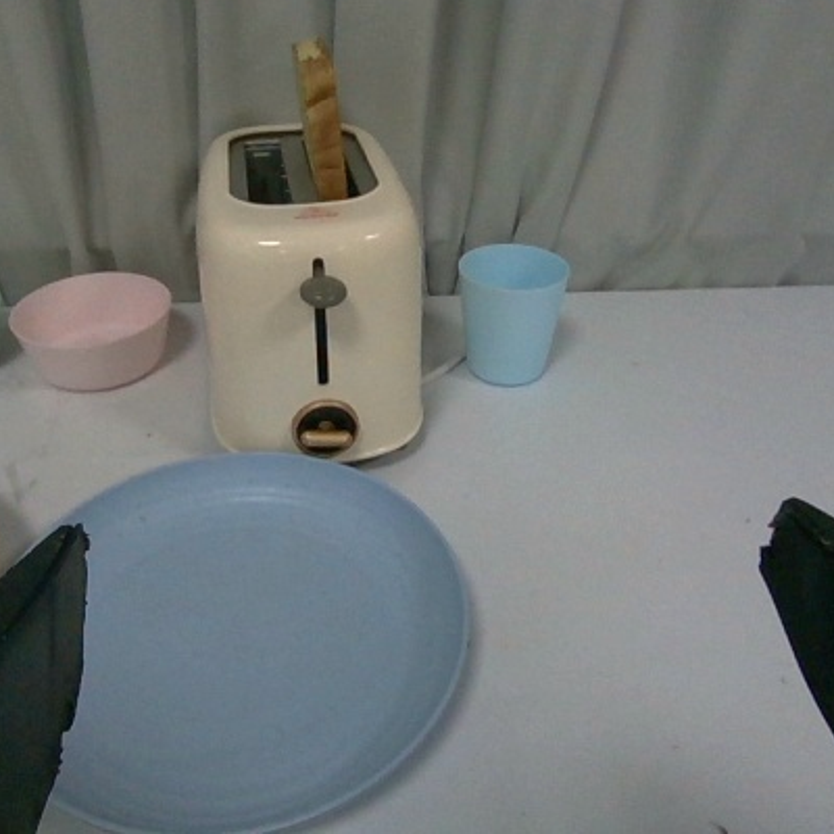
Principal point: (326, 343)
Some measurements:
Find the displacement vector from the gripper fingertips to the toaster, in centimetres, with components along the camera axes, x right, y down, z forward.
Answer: -1.6, -5.5, 33.2
